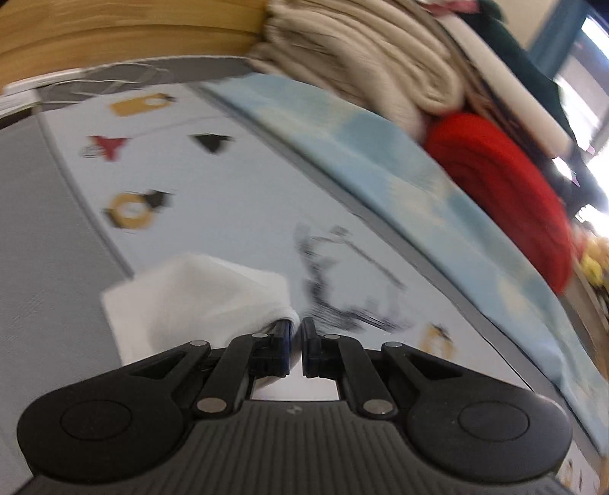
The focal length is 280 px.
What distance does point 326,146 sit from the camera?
0.52m

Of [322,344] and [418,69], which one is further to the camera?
[418,69]

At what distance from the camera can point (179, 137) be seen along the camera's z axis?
0.39 m

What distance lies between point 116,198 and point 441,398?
1.117 feet

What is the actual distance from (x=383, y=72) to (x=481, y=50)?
1.014 ft

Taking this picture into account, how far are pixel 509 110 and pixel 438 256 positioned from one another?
0.46 m

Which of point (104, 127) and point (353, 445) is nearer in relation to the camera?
point (353, 445)

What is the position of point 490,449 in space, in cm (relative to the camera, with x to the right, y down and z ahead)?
(4.1, 4.1, 4.0)

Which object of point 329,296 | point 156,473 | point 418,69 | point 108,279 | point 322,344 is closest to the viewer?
point 156,473

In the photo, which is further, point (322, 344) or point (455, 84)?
point (455, 84)

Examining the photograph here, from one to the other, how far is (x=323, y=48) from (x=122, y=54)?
1.658 feet

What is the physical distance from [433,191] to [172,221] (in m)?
0.51

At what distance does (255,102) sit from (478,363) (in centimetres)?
64.2

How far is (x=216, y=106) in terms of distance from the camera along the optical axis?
495mm

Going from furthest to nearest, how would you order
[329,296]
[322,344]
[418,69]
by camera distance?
[418,69], [329,296], [322,344]

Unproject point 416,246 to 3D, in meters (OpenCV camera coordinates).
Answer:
(0.206, -0.018, 0.471)

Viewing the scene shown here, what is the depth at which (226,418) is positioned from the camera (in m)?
0.06

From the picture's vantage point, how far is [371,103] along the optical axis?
1.854 feet

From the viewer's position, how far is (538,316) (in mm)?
503

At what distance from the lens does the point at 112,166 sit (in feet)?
0.98

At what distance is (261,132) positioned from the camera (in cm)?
49.6

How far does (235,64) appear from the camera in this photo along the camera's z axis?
0.65 meters

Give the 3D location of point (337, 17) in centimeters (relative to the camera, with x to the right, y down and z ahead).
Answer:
(10.0, -61.4, 53.5)
